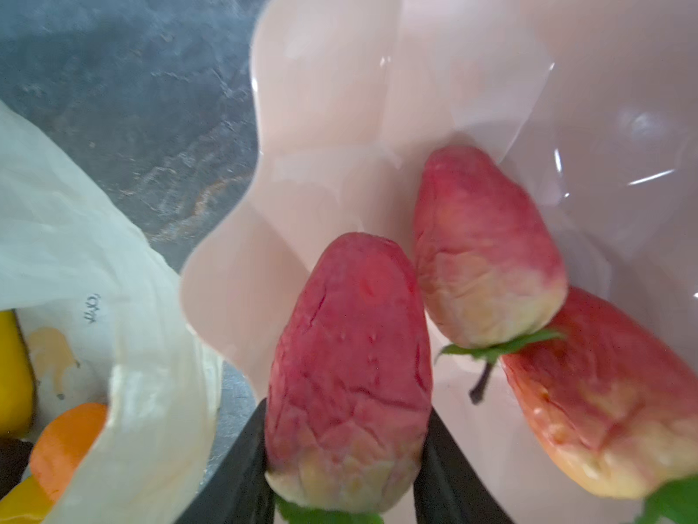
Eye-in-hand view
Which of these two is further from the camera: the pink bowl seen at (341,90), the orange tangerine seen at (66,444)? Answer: That would be the orange tangerine.
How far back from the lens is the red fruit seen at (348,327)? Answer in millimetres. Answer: Somewhere near 74 millimetres.
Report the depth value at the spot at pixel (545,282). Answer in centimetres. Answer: Depth: 9.0 centimetres.
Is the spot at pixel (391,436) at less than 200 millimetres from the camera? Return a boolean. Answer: True
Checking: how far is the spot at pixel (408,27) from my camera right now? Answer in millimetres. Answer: That's 88 millimetres.
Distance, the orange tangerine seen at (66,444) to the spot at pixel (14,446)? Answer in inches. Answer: Straight line: 3.7 inches.
